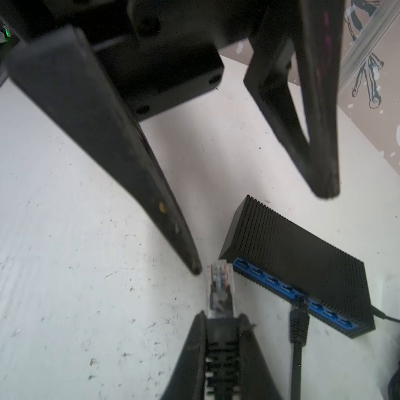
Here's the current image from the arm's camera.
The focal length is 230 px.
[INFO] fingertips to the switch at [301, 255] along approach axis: 10.1 centimeters
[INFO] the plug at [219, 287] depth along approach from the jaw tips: 0.7 centimeters
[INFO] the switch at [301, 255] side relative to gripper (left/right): right
